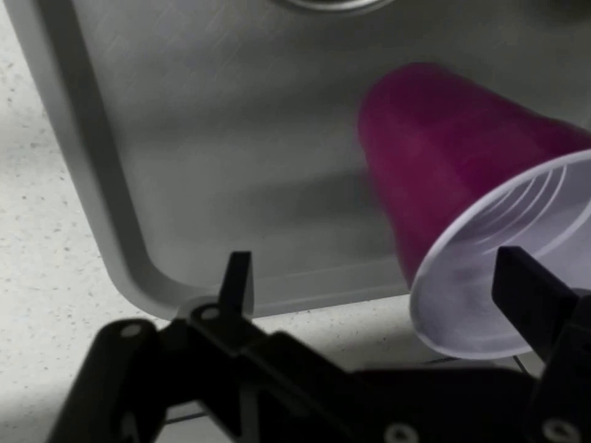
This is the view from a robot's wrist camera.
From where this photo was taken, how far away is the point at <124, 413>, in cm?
8.5 cm
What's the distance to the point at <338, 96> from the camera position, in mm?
226 mm
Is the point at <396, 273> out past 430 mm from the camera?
nope
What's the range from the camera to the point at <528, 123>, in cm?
14.7 cm
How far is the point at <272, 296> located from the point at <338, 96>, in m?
0.136 m
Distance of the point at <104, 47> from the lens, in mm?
191 mm
